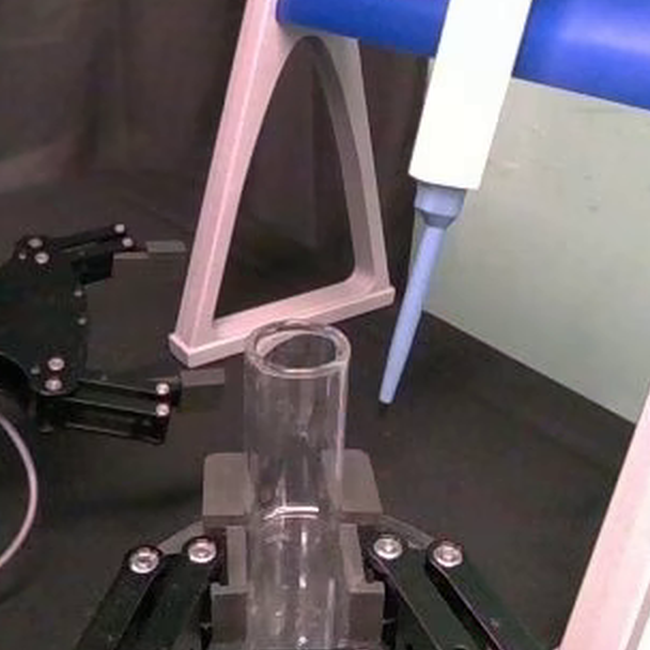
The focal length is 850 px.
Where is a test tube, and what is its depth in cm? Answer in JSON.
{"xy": [293, 345], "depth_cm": 14.2}
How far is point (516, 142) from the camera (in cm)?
84.5
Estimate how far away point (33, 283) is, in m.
0.36
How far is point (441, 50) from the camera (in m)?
0.33
